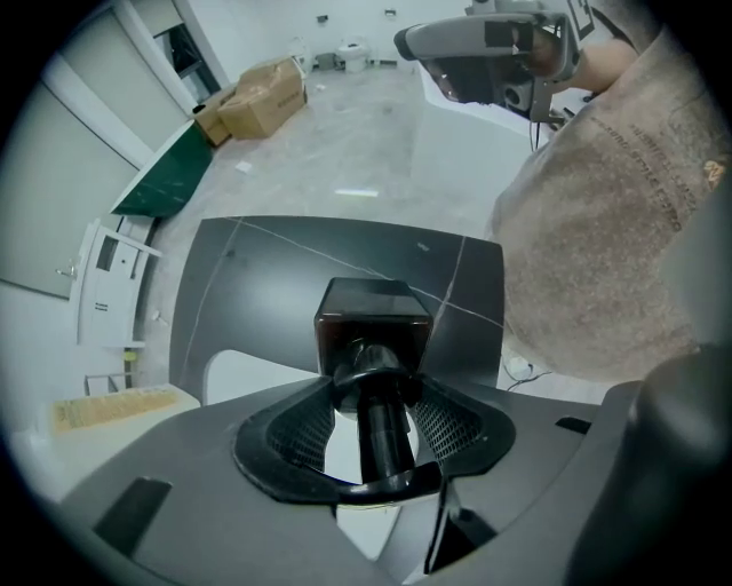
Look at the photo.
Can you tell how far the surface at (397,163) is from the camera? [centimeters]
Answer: 115.4 centimeters, roughly.
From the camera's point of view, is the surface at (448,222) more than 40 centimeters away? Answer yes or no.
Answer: yes
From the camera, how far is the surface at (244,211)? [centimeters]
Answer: About 110.3 centimeters from the camera.
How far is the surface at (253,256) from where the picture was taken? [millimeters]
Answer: Somewhere near 199 millimeters.
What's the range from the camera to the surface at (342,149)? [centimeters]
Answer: Estimated at 119.7 centimeters.
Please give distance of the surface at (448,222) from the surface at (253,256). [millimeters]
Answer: Roughly 1132 millimeters.
